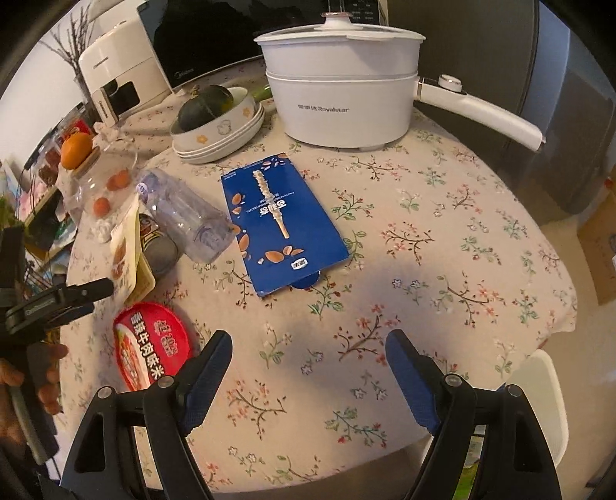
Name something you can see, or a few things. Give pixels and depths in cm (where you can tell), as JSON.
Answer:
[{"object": "pouch", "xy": [125, 254]}, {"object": "white electric pot", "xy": [339, 85], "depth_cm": 20.8}, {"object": "blue box", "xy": [277, 223], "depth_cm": 22.5}, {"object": "red lid", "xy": [151, 343], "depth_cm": 18.6}, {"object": "bottle", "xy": [185, 215], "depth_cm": 22.2}]

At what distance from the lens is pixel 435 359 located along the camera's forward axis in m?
0.170

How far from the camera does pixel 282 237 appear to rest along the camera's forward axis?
8.53 inches

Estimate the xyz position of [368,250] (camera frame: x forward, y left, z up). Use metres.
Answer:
(0.229, -0.058, 0.018)

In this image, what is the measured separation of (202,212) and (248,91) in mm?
250

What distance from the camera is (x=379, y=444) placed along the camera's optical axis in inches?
5.70

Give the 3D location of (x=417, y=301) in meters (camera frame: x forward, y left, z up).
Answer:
(0.197, -0.097, -0.030)

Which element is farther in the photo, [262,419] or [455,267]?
[455,267]

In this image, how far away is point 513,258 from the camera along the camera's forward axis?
199 mm

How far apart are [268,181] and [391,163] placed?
0.168 m

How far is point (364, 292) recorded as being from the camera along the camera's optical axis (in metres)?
0.209

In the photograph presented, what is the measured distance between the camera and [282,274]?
200 mm

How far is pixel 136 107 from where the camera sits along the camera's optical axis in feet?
1.151

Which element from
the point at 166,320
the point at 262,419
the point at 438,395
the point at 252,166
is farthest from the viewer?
the point at 252,166

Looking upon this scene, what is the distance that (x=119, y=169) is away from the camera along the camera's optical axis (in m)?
0.352

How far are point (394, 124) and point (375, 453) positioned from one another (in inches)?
14.81

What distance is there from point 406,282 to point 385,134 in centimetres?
21.3

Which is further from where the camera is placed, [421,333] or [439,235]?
[439,235]
